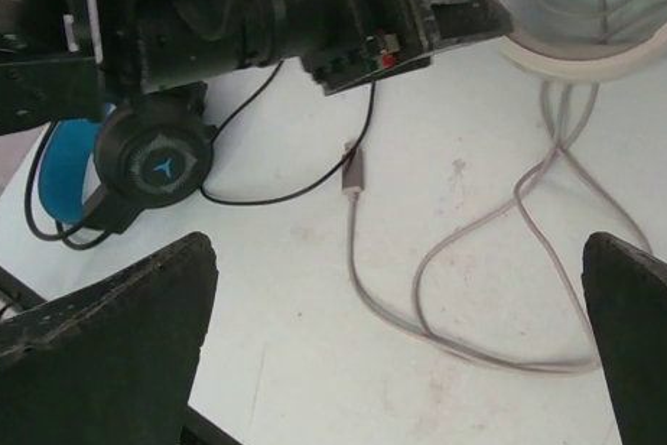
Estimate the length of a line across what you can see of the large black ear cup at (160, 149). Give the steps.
True span: about 9.7 cm
Opposite edges: (97, 169), (210, 135)
Apparent span = sqrt((210 - 97)^2 + (169 - 135)^2) = 118 px
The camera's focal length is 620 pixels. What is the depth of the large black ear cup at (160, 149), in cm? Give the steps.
Distance = focal length * true span / apparent span = 620 * 9.7 / 118 = 51.0 cm
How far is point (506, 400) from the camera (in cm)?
41.7
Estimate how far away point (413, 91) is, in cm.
54.2
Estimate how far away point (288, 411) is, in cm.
47.0
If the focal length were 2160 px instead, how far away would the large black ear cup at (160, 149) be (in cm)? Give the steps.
Distance = focal length * true span / apparent span = 2160 * 9.7 / 118 = 177.6 cm
